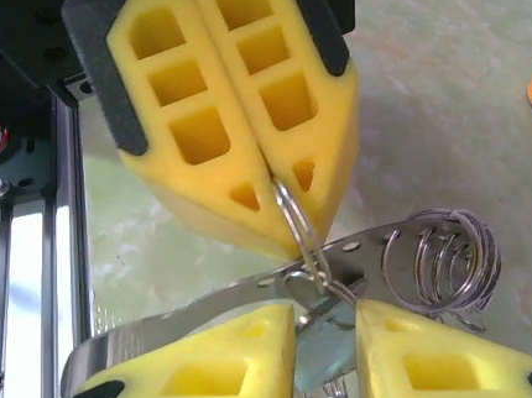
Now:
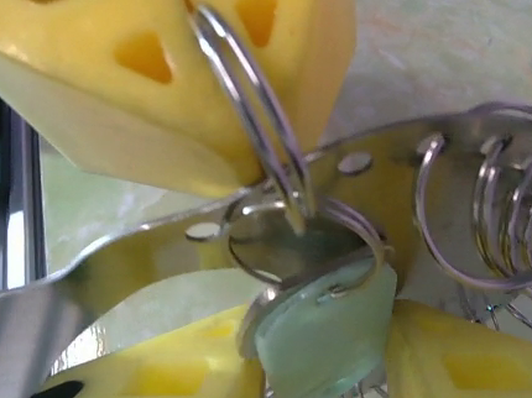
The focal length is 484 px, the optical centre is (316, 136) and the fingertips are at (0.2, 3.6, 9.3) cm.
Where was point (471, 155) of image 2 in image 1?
[415, 235]
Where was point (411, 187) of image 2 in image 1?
[381, 254]
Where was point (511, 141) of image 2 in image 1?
[436, 229]
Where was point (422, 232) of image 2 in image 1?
[389, 278]
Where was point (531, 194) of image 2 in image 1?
[453, 249]
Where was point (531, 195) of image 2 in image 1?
[453, 250]
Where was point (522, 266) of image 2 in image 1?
[447, 293]
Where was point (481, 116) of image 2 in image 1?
[418, 221]
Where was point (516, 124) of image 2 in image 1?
[439, 221]
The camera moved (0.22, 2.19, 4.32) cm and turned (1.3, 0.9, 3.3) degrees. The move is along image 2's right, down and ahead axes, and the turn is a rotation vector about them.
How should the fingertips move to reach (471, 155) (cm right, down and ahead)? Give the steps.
Match in image 1: (415, 235)
Lens distortion: small
With the camera's turn undone = (415, 235) rotated by (-1.3, -0.9, -3.3) degrees = (413, 240)
Shift in y = 240 - 155 = 85 px
Pixels from centre = 240 - 136 = 104 px
Depth = (focal length × move down - pixels from centre × move ahead) / shift = (484 × 2.19 - 104 × 4.32) / 85 = (1059.96 - 449.28) / 85 = 610.68 / 85 = 7.2 cm
Right of the camera = (x - centre x) × depth / focal length = (471 - 316) × 7.2 / 484 = 2.3 cm
Down from the camera = (y - centre y) × depth / focal length = (155 - 136) × 7.2 / 484 = 0.3 cm
Offset = (right, down, depth) - fingertips = (2.3, 0.3, 7.2) - (0.2, 3.6, 9.3) = (2.1, -3.3, -2.1) cm
Would the fingertips close on that exact spot? no
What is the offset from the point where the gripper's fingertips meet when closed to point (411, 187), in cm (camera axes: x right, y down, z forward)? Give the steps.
Match in image 1: (381, 254)
Lens distortion: small
With the camera's turn undone = (381, 254) rotated by (-1.3, -0.9, -3.3) degrees = (381, 262)
Shift in y = 262 - 187 = 75 px
Pixels from centre = 262 - 136 = 126 px
Depth = (focal length × move down - pixels from centre × move ahead) / shift = (484 × 2.19 - 126 × 4.32) / 75 = (1059.96 - 544.32) / 75 = 515.64 / 75 = 6.9 cm
Right of the camera = (x - centre x) × depth / focal length = (411 - 316) × 6.9 / 484 = 1.4 cm
Down from the camera = (y - centre y) × depth / focal length = (187 - 136) × 6.9 / 484 = 0.7 cm
Offset = (right, down, depth) - fingertips = (1.4, 0.7, 6.9) - (0.2, 3.6, 9.3) = (1.2, -2.9, -2.4) cm
Would the fingertips close on that exact spot? no
